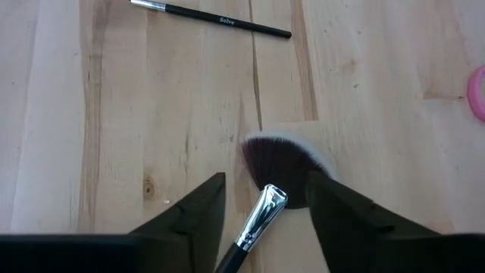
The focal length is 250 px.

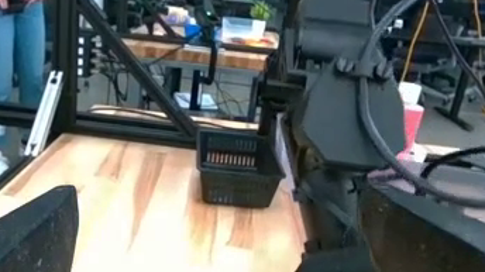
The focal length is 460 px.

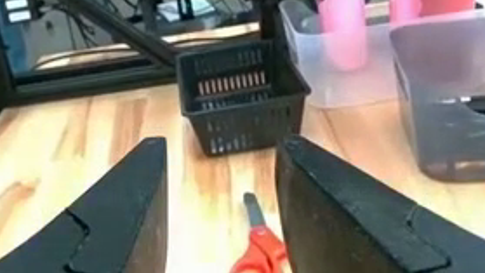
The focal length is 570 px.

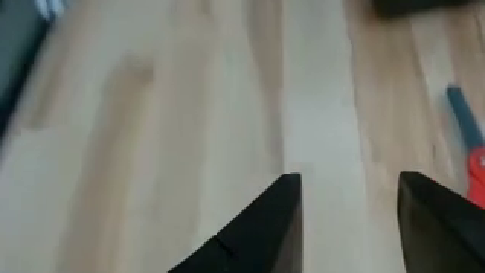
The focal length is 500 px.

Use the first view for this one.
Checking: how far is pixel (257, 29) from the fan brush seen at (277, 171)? My estimate is 11.5 cm.
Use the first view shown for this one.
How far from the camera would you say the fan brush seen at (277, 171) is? It's roughly 17.3 cm from the lens.
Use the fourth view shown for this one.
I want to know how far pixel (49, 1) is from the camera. Maybe 43.8 cm.
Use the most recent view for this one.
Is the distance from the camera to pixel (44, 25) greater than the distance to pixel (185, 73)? Yes.
